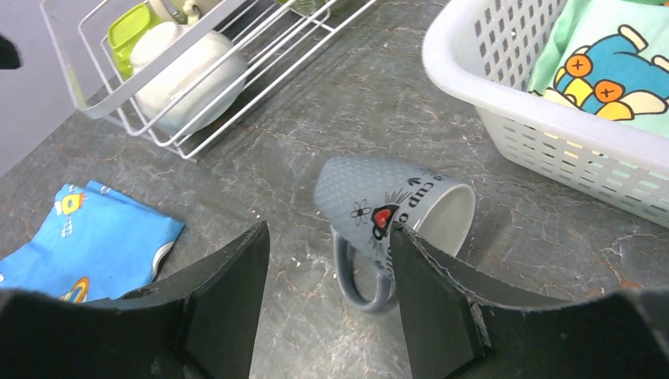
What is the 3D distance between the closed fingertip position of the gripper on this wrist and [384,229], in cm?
4.0

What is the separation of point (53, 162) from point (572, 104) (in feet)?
1.900

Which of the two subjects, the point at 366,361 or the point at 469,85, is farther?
the point at 366,361

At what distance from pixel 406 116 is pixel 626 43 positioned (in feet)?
0.485

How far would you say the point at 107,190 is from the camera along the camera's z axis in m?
0.371

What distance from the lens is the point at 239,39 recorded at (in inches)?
16.95

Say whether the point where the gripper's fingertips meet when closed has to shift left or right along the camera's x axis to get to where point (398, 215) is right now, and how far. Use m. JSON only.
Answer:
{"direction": "right", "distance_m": 0.035}

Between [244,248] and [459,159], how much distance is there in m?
0.193

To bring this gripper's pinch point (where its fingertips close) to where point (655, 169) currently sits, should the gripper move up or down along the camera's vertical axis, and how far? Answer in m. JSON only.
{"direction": "up", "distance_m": 0.024}

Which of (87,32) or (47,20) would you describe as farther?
(87,32)

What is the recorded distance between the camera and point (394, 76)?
313 mm

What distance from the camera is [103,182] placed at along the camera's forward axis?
39.1cm

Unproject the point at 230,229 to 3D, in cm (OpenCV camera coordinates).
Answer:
(-8.8, 3.4, 29.5)

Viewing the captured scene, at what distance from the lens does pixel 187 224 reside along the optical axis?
315 millimetres

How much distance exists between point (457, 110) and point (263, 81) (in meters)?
0.212

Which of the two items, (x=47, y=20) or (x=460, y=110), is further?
(x=47, y=20)

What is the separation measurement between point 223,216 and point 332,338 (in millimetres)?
147

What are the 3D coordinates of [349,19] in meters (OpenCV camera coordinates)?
(0.018, -0.181, 0.358)

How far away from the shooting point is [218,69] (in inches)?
12.13

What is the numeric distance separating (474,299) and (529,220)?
17.9 centimetres

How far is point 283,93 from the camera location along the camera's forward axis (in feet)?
1.165

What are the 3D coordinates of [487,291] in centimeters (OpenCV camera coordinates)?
(3.3, 2.2, 7.3)

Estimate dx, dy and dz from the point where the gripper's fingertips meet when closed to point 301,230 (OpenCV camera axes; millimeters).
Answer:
(-23, 15, 121)

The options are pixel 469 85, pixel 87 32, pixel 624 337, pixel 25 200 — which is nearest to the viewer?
pixel 624 337

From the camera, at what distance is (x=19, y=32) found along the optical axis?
1.565ft

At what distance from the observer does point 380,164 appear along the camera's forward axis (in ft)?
0.667

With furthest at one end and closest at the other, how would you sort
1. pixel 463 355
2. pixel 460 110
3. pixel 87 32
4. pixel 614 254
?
pixel 87 32
pixel 460 110
pixel 614 254
pixel 463 355
